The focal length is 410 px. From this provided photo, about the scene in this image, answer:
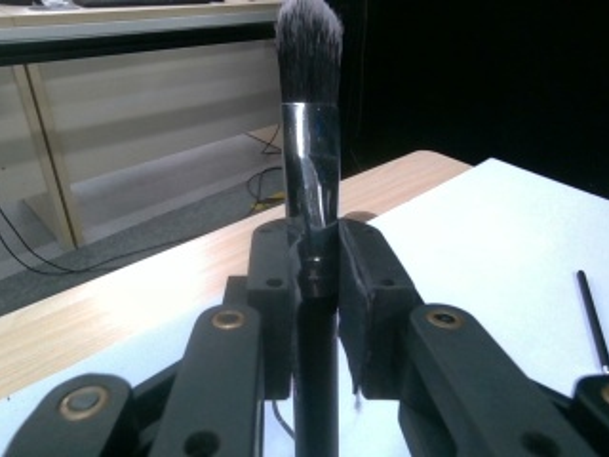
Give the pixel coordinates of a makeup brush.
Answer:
[309, 122]

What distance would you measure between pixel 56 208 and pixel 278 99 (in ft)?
3.237

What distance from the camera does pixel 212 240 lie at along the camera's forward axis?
1.334 feet

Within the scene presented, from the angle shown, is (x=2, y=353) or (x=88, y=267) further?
(x=88, y=267)

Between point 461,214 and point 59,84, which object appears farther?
point 59,84

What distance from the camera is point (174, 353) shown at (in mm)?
265

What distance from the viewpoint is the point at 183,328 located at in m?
0.283

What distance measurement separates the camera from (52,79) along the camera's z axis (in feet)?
3.620

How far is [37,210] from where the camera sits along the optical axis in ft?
4.764

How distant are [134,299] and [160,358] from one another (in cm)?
9.0

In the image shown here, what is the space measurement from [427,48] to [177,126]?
2.843 ft

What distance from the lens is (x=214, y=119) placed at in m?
1.576

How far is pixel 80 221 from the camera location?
1.519 metres

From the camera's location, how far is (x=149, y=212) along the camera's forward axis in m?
1.614

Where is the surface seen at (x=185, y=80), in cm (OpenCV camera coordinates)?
(-41.7, -51.6, 140.9)

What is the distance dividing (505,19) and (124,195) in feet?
4.766

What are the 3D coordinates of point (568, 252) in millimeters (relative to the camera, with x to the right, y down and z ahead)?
(250, 23, 410)

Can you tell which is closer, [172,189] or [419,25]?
[419,25]
